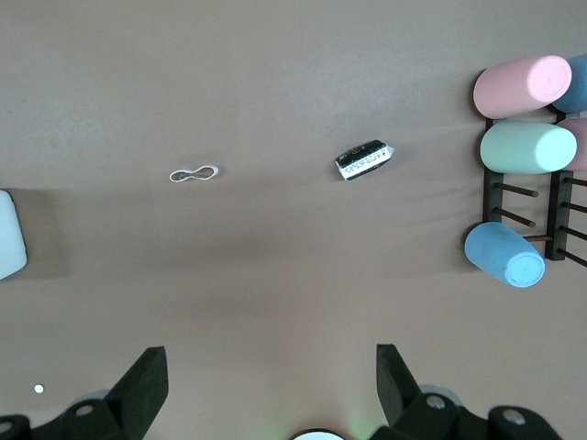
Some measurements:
<question>Determine the displacement, expressed in the gripper frame, that brings the fingertips to the packet at column 363, row 159. [inches]</question>
<answer>Should be 4.5 in to the right, 4.2 in up and 14.6 in forward.</answer>
